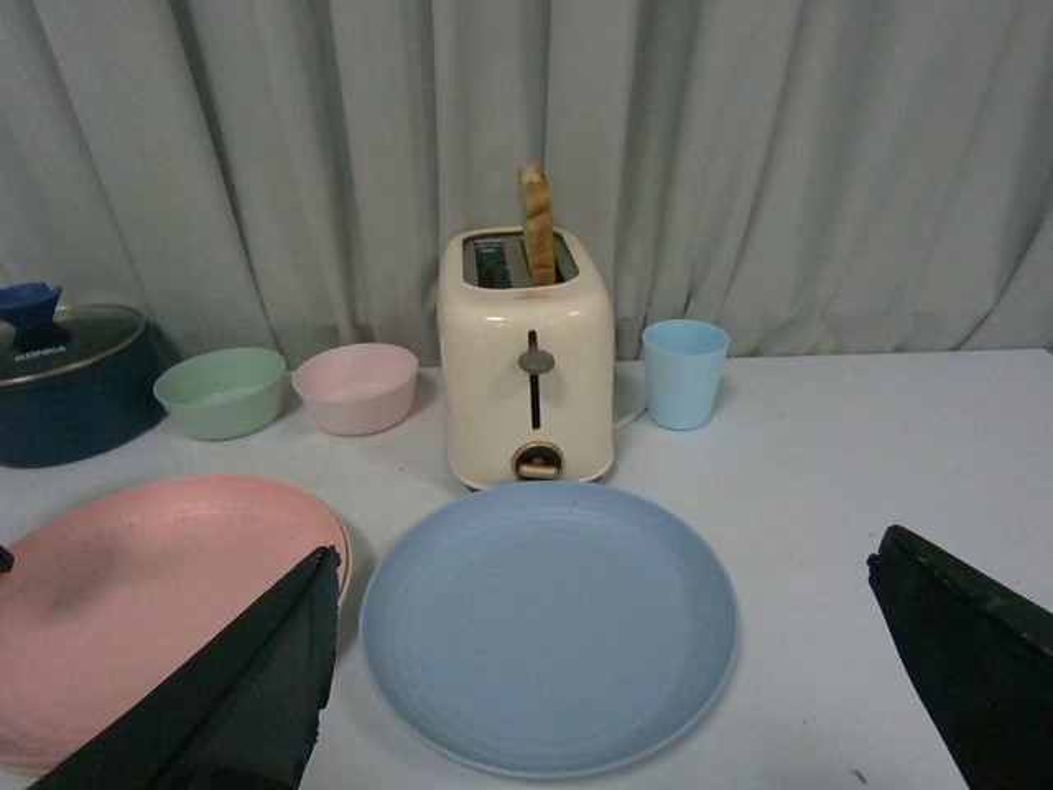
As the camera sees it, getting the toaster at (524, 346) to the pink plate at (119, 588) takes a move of 0.277 metres left, 0.165 metres down and 0.005 metres back.
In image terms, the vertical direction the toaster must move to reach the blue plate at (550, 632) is down.
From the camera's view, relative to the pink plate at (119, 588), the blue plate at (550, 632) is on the right.
